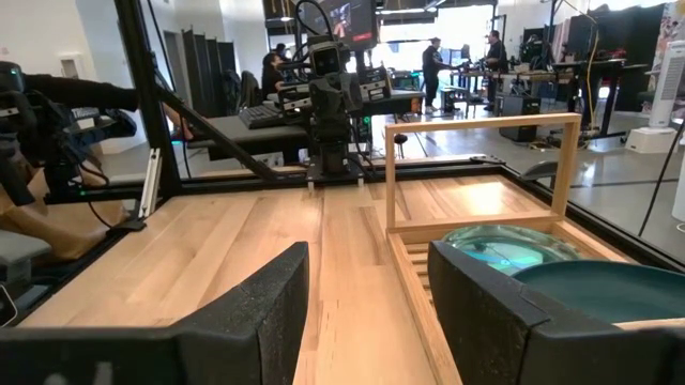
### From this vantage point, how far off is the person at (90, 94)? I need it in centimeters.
Roughly 77.9 centimeters from the viewpoint.

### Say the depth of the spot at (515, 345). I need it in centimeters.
Approximately 6.4 centimeters.

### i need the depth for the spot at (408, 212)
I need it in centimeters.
Its depth is about 60.2 centimeters.

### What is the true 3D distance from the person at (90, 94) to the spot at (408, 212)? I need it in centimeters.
That's roughly 75.0 centimeters.

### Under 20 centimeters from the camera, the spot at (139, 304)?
No.

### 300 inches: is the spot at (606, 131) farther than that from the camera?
No.

